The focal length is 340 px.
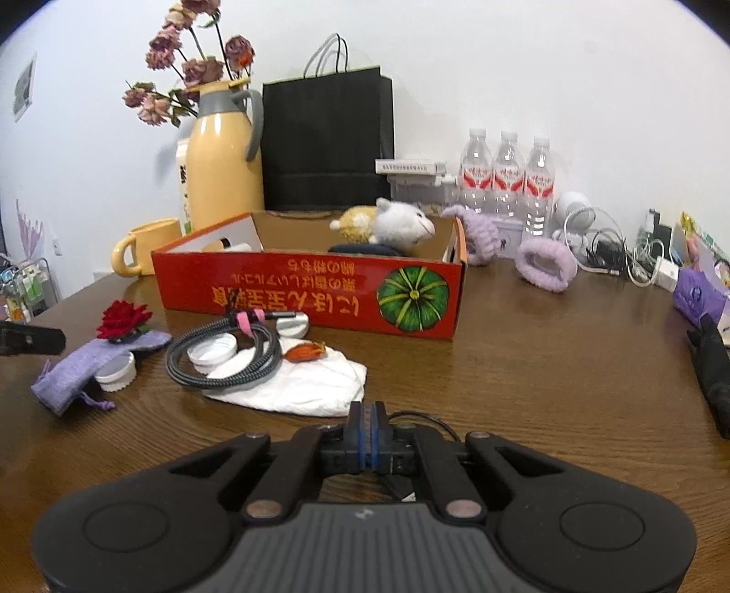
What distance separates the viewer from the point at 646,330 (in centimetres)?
31.0

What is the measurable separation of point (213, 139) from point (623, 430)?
0.637 metres

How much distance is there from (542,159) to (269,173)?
53.6 centimetres

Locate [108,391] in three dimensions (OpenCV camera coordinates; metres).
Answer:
(-0.210, 0.051, 0.216)

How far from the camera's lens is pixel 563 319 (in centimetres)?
33.5

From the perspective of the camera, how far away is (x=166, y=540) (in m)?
0.041

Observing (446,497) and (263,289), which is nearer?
(446,497)

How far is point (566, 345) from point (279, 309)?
27.8 centimetres

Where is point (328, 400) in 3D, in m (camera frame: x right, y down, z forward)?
(-0.023, 0.043, 0.202)

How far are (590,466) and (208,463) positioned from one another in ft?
0.668

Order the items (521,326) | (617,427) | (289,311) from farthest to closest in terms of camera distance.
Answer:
(521,326)
(289,311)
(617,427)

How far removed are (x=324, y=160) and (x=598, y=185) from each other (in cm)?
55.8

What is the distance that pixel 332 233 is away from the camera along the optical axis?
0.499 meters

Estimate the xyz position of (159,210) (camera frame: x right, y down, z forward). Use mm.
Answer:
(-631, -363, 851)

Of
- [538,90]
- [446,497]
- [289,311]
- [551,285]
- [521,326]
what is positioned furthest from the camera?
[538,90]

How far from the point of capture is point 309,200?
61.4 centimetres

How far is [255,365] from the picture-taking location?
218mm

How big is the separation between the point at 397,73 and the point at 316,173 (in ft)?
0.912

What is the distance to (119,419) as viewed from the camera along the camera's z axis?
0.630ft

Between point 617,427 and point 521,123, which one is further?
point 521,123

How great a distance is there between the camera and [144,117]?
18.56 inches

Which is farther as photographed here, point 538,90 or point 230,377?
point 538,90

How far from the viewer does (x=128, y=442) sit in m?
0.175
